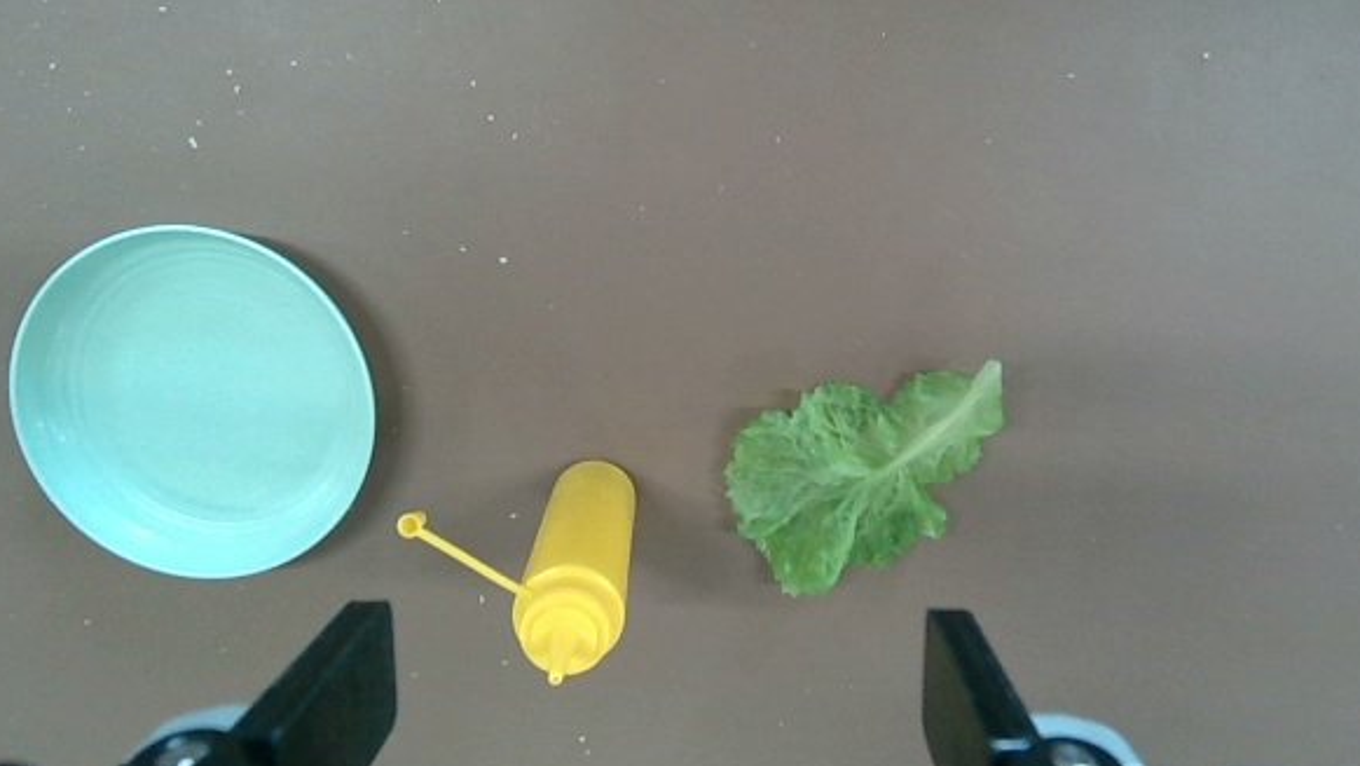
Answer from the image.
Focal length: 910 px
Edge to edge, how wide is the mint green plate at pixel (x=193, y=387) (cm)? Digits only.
19.9
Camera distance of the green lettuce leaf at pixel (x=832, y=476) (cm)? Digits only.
50.0
